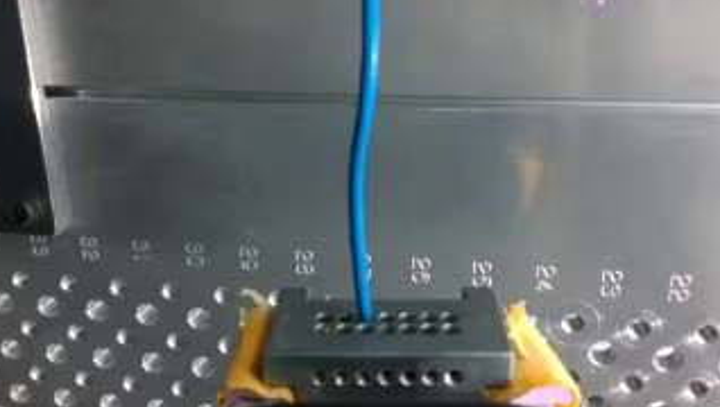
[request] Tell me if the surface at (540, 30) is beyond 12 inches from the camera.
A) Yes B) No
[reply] B) No
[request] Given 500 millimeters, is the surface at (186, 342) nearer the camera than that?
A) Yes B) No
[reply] A) Yes
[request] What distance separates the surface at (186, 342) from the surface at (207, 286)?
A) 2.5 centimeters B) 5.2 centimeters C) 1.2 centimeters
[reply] A) 2.5 centimeters
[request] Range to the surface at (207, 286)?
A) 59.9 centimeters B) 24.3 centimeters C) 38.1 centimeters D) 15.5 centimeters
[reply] B) 24.3 centimeters
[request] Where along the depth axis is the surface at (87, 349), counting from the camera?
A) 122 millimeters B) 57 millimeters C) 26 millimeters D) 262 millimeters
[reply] D) 262 millimeters
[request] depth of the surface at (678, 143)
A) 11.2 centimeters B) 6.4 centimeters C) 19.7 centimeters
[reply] C) 19.7 centimeters
